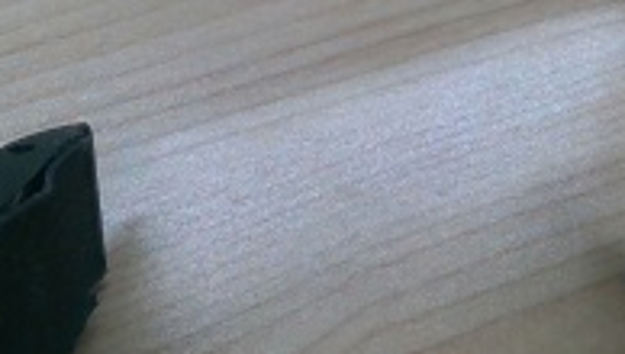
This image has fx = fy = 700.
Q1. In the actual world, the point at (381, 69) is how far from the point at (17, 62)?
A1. 63 mm

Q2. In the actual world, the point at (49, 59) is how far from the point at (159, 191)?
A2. 33 mm

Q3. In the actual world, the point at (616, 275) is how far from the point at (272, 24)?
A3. 69 mm

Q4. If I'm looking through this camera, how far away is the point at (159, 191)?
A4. 109 mm

